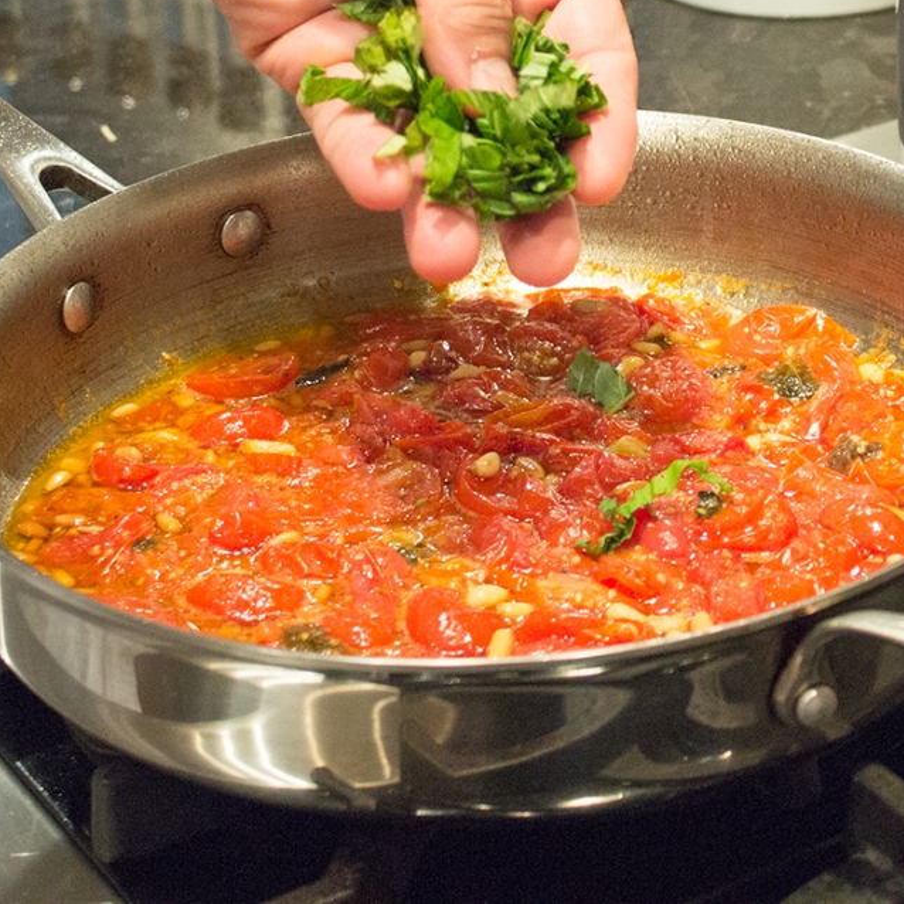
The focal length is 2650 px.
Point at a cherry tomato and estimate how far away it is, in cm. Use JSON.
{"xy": [244, 595], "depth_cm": 69.1}
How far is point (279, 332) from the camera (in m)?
0.83
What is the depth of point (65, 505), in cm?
74.8
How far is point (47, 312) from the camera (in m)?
0.76
